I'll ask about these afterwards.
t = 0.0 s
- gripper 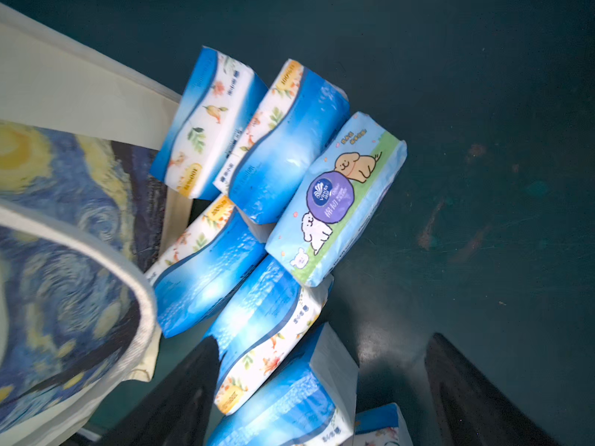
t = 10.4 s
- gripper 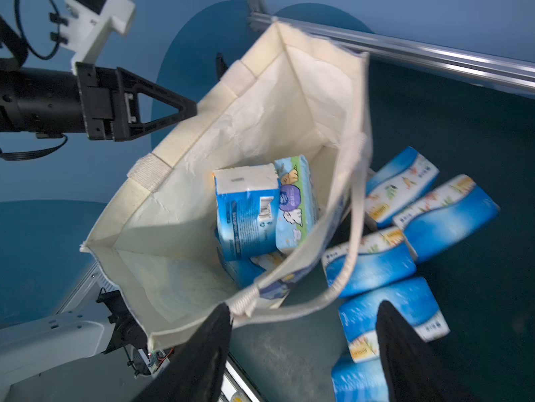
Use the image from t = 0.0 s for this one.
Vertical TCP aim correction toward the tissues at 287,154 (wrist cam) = up
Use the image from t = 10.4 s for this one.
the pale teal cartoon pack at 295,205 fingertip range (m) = 0.238
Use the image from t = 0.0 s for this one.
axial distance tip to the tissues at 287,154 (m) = 0.168
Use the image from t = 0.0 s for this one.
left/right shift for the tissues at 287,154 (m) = left: 0.027
